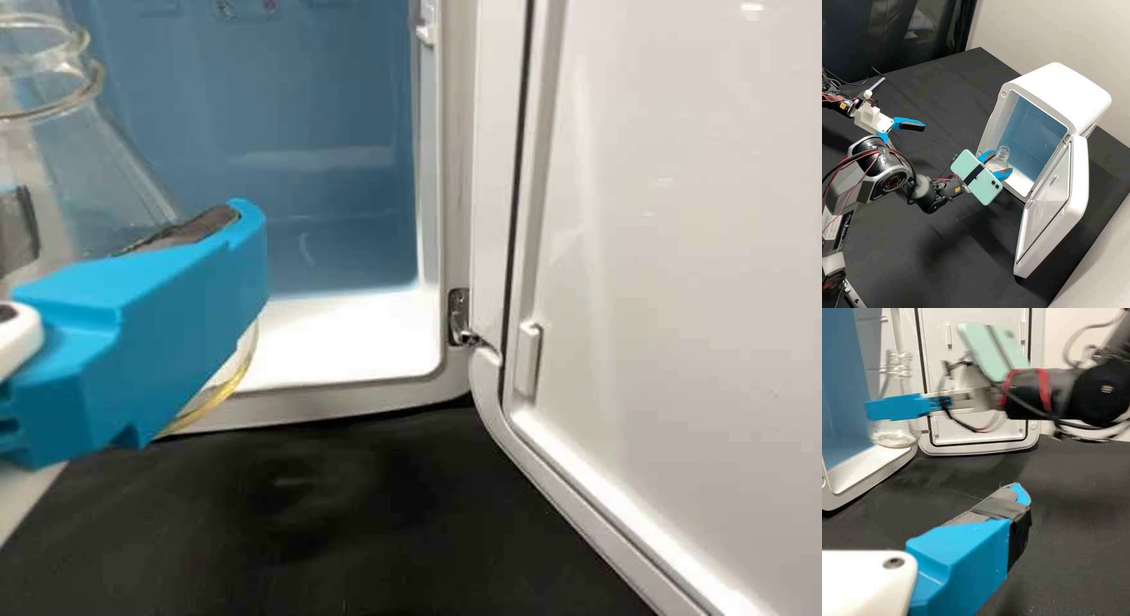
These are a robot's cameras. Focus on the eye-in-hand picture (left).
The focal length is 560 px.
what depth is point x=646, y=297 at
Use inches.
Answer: About 7.2 in.
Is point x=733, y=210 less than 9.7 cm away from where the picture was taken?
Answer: No.
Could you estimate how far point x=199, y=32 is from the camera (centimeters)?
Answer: About 38.8 cm.
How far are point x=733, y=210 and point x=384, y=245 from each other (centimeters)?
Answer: About 30.1 cm.
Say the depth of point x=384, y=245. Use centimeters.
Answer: About 43.1 cm.
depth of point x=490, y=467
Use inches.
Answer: About 11.2 in.
